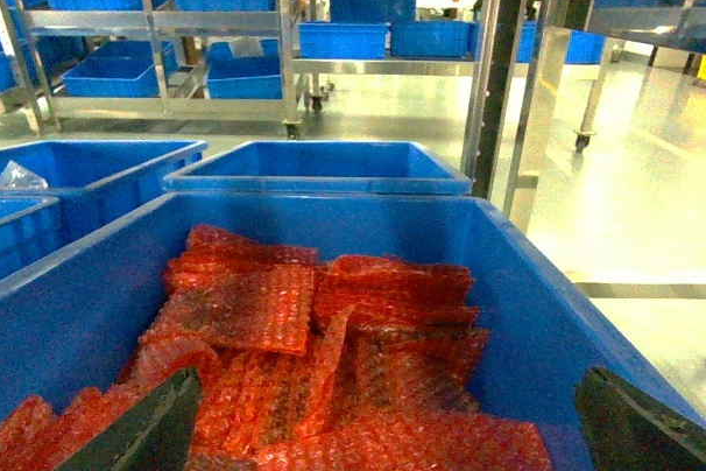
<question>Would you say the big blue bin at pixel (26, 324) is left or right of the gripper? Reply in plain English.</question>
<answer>To line up with the big blue bin at pixel (26, 324), the gripper must shift left.</answer>
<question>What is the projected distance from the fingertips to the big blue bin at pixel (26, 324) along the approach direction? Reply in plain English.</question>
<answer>Projected onto the approach axis, the distance from the fingertips to the big blue bin at pixel (26, 324) comes to 14.9 cm.</answer>
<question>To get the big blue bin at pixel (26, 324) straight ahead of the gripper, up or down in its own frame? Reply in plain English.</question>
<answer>In the gripper's frame, pointing straight at the big blue bin at pixel (26, 324) requires the gripper to move down.</answer>
